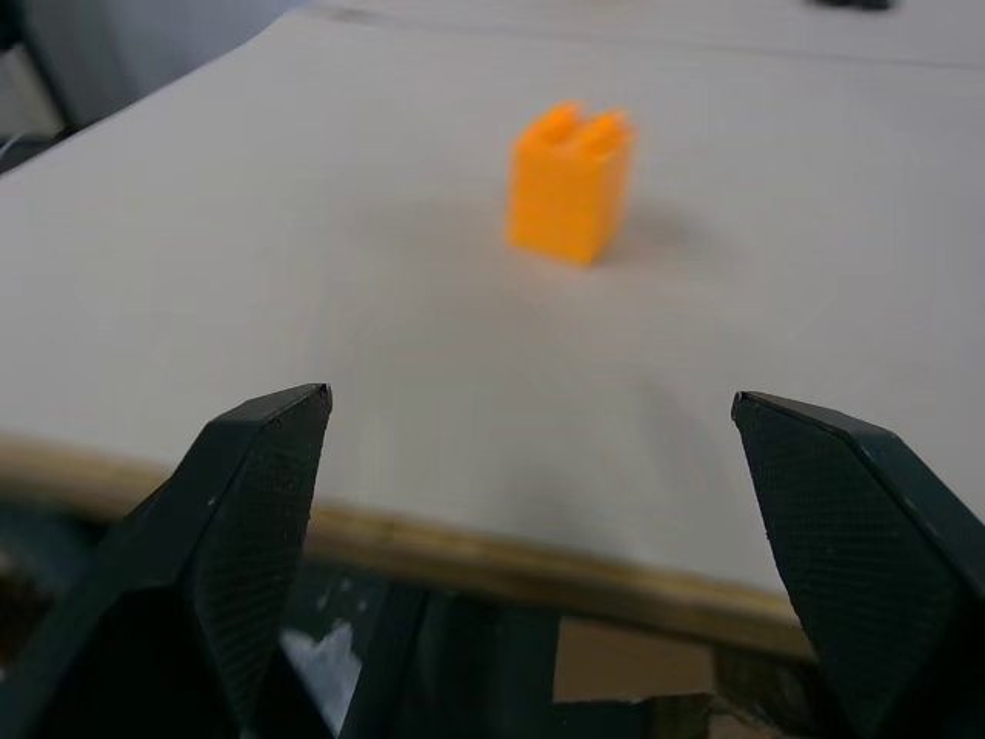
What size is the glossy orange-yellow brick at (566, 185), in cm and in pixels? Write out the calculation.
Physical size ~ 5.1 cm
Edges: (556, 255), (578, 108)
Size in pixels = sqrt((578 - 556)**2 + (255 - 108)**2) = 149 px
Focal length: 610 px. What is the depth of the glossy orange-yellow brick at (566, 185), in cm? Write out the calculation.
Depth = focal length * physical size / size in pixels = 610 * 5.1 / 149 = 20.9 cm
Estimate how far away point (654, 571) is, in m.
0.132
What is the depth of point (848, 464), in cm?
7.2
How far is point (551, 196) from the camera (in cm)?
20.0
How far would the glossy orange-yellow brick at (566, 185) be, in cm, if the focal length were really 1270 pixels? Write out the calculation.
Depth = focal length * physical size / size in pixels = 1270 * 5.1 / 149 = 43.5 cm
